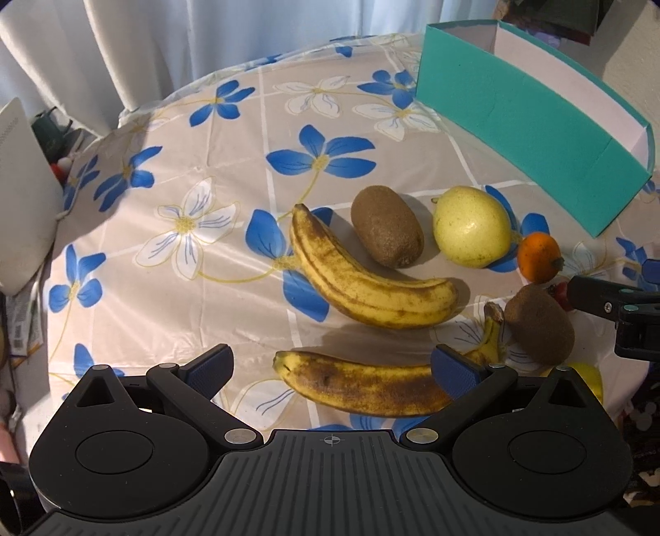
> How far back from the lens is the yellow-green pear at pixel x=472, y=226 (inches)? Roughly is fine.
It's 8in away.
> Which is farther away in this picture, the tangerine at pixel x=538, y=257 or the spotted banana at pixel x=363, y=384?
The tangerine sits farther back.
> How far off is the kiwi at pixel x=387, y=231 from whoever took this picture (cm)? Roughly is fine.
21cm, roughly.
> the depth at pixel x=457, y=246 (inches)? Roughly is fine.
It's roughly 8in from the lens.
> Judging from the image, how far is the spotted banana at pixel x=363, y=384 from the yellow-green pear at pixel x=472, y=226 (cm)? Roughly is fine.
About 13cm apart.
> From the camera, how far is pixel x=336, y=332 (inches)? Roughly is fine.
Somewhere near 9in.
